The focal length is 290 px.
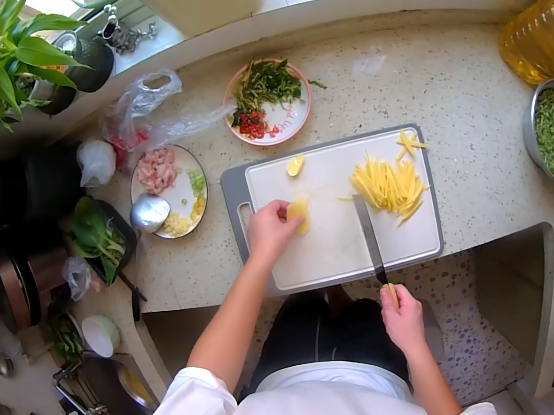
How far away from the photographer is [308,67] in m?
0.56

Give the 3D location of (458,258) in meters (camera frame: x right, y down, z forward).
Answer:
(0.924, 0.273, 1.265)

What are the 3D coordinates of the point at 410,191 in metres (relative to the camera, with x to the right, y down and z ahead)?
(0.268, -0.032, 0.539)

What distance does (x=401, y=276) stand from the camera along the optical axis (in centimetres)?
132.8

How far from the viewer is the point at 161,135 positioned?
0.55m

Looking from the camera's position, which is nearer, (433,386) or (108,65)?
(433,386)

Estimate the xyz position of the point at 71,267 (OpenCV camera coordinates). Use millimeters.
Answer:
(-537, 156, 602)

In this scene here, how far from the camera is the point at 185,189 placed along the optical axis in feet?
2.07

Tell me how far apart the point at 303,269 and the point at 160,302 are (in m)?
0.40

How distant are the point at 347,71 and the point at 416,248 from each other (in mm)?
405

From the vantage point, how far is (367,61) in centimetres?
54.1

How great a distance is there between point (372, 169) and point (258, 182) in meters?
0.23

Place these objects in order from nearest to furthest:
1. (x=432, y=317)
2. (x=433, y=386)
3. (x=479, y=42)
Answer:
(x=433, y=386), (x=479, y=42), (x=432, y=317)

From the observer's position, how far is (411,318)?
0.44m

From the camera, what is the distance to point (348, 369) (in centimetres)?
53.4

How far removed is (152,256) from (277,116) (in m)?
0.46

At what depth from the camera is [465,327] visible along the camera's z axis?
51.87 inches

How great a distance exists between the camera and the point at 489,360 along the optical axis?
129.5 centimetres

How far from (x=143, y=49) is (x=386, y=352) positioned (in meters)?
0.86

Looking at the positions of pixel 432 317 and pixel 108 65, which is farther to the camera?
pixel 432 317

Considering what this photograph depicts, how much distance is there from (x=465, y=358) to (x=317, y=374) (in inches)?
55.87

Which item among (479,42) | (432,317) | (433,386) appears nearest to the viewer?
(433,386)

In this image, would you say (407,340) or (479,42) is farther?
(479,42)
